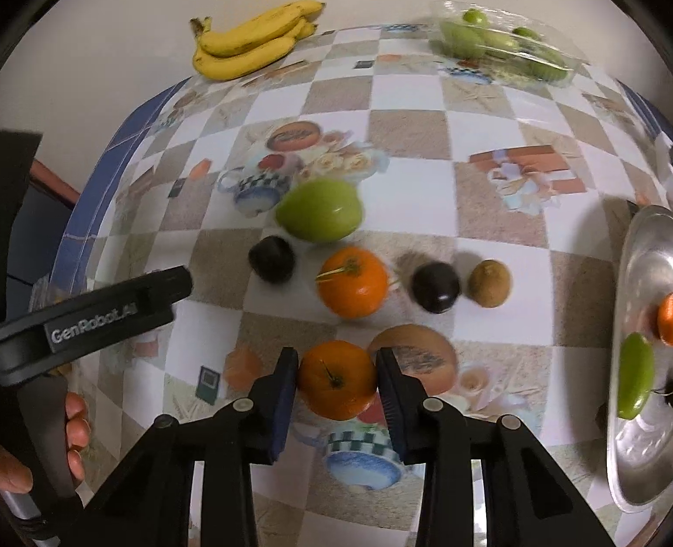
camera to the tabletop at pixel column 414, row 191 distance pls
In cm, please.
16.4 centimetres

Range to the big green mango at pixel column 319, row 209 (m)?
0.141 metres

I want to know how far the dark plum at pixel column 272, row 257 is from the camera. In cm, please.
15.2 centimetres

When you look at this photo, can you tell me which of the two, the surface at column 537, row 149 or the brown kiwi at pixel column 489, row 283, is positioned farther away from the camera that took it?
The surface at column 537, row 149

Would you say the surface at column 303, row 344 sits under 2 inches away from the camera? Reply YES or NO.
NO

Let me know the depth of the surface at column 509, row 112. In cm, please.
16.7 centimetres

